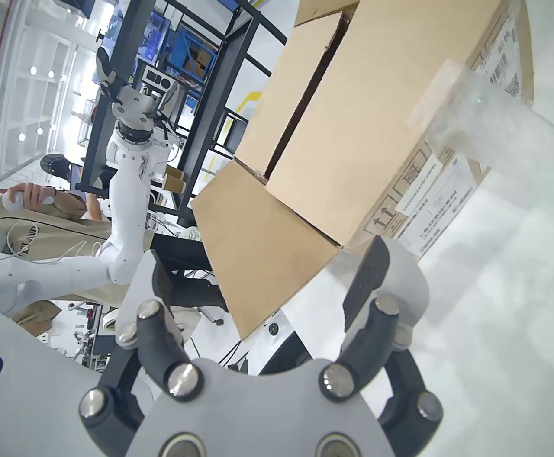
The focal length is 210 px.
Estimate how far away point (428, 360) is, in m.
0.237
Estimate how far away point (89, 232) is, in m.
0.836
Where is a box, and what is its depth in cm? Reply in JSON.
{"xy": [327, 170], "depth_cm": 19.2}
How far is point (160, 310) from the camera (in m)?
0.078
